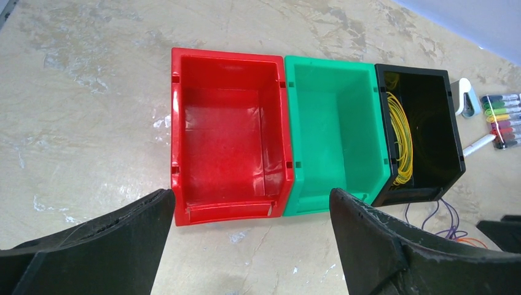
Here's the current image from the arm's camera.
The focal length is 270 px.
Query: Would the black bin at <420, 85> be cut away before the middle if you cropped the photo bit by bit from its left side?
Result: no
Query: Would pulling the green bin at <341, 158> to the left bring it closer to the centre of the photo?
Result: yes
